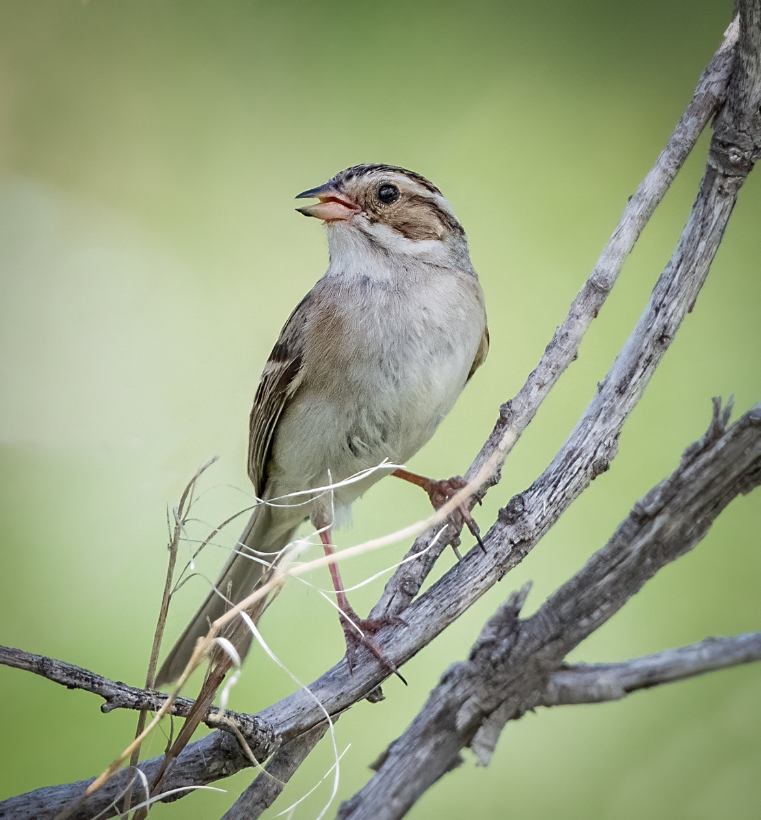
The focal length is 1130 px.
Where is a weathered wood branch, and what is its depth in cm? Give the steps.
Position in the image: (576, 312)
Edge pixels: (375, 616), (736, 17)
Apparent span = √((736 - 375)² + (616 - 17)²) = 699 px
Actual span ≈ 13.4 cm
Depth = focal length × actual span / apparent span = 1130 × 13.4 / 699 = 21.7 cm
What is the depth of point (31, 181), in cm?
24.2
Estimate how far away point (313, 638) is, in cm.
23.8
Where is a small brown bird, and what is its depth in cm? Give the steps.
Position in the image: (353, 374)
Edge pixels: (169, 681), (431, 185)
Apparent span = √((431 - 169)² + (681 - 185)²) = 561 px
Actual span ≈ 12.3 cm
Depth = focal length × actual span / apparent span = 1130 × 12.3 / 561 = 24.8 cm
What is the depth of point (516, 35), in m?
0.246
